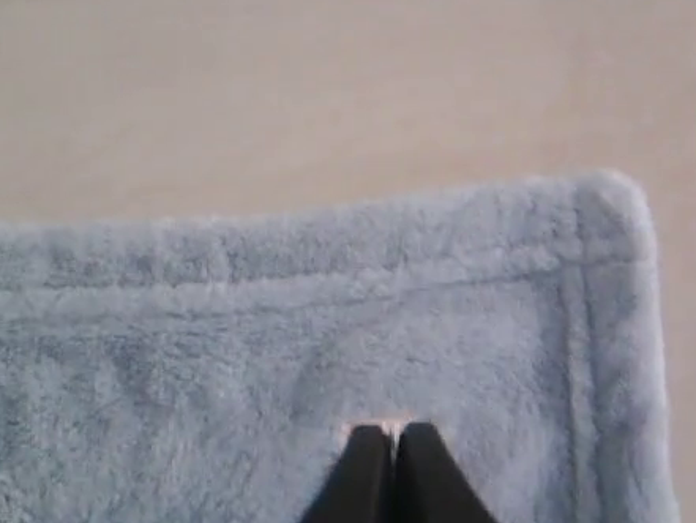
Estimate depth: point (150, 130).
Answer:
around 19.6 centimetres
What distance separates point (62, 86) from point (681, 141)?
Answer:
around 15.4 centimetres
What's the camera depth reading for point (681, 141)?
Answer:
around 19.0 centimetres
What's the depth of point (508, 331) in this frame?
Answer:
around 18.2 centimetres
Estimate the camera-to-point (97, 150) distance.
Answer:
around 19.5 centimetres
